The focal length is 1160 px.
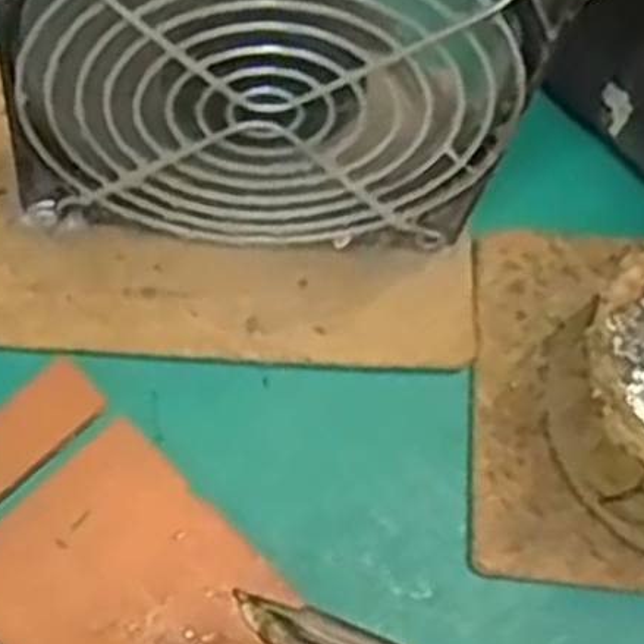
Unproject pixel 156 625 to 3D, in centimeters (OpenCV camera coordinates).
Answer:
(-4.0, 7.3, 27.2)

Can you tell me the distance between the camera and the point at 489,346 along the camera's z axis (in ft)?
1.065

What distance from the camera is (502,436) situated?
314 mm

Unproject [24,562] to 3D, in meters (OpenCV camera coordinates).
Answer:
(-0.072, 0.059, 0.273)

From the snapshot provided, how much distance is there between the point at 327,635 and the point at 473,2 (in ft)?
0.435

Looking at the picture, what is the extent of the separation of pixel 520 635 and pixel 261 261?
121 mm

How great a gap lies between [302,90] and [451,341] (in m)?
0.090

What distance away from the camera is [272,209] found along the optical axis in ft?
1.016

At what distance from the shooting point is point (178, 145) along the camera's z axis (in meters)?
0.282

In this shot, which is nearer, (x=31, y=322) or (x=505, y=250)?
(x=31, y=322)

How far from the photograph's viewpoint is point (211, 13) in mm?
242

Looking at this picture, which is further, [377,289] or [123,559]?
[377,289]

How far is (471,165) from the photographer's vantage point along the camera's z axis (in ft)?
0.954

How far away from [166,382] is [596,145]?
150 millimetres

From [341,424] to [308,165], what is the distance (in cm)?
6.9

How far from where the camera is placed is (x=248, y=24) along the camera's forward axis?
0.809 feet

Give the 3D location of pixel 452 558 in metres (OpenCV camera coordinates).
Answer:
(0.033, 0.061, 0.299)

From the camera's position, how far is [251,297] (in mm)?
319

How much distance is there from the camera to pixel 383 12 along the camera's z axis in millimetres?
243

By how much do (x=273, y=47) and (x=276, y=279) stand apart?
3.32 inches

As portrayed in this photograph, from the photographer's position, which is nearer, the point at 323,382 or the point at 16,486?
the point at 16,486
